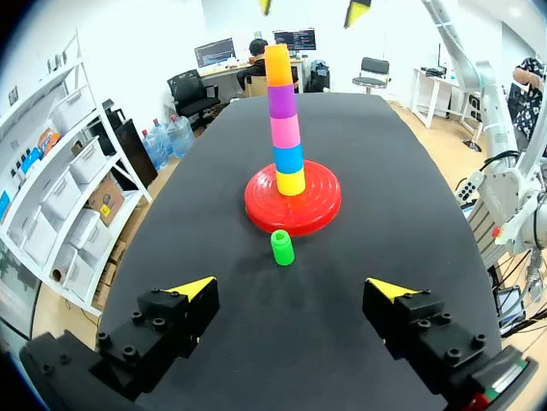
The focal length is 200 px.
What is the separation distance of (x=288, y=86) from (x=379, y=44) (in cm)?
342.6

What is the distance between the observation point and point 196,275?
0.289m

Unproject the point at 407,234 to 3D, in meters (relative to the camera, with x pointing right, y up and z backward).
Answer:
(0.216, -0.048, -0.274)

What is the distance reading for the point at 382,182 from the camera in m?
0.364

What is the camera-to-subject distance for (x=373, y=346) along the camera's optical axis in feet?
0.589

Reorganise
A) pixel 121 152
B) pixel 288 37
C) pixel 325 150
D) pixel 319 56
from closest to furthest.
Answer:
pixel 325 150, pixel 121 152, pixel 288 37, pixel 319 56

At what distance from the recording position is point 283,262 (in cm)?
27.7

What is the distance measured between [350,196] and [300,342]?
260 millimetres

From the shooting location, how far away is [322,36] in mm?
2298

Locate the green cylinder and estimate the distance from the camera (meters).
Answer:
(280,247), 0.252 meters

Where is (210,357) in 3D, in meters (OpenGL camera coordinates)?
(-0.087, -0.196, -0.201)

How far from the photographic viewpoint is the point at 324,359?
0.602 ft

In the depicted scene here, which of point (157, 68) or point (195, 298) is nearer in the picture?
point (195, 298)

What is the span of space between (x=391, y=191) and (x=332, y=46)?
3.289 meters

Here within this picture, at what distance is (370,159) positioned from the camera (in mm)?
419

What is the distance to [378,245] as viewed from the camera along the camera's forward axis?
10.81 inches

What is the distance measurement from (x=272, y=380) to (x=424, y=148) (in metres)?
0.614

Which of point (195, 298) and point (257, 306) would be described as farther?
point (257, 306)
